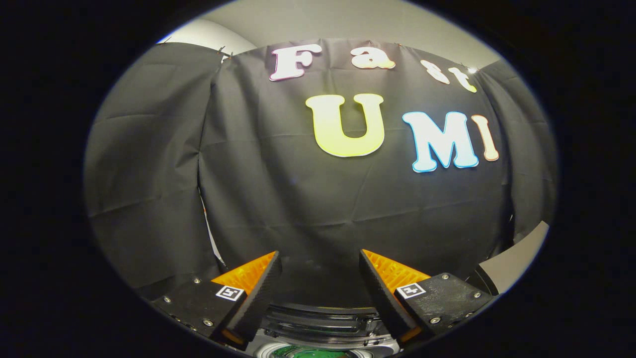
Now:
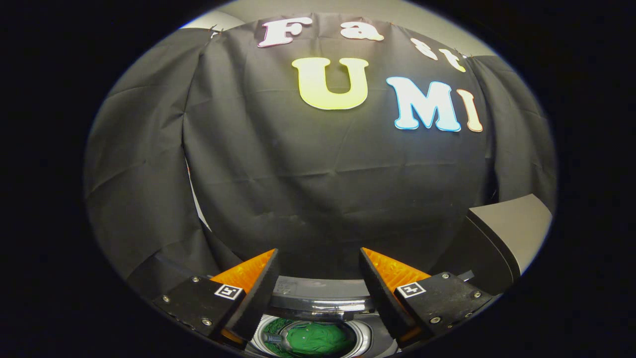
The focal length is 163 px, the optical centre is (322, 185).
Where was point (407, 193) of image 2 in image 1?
[424, 236]
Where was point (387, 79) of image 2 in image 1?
[403, 116]
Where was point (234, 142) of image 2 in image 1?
[251, 189]
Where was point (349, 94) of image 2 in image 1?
[366, 137]
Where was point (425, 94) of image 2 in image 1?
[442, 129]
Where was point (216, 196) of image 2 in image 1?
[232, 239]
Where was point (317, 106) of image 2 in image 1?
[333, 153]
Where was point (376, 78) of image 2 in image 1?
[391, 115]
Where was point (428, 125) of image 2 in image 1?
[446, 164]
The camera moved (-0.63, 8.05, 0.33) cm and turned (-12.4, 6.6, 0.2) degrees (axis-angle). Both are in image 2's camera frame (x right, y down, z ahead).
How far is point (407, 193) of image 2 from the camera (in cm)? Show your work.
Match in image 1: (424, 236)
Lens distortion: too large to triangulate
Estimated depth ≈ 66.2 cm
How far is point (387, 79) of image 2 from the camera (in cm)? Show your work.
Match in image 1: (403, 116)
Lens distortion: too large to triangulate
Estimated depth ≈ 53.0 cm
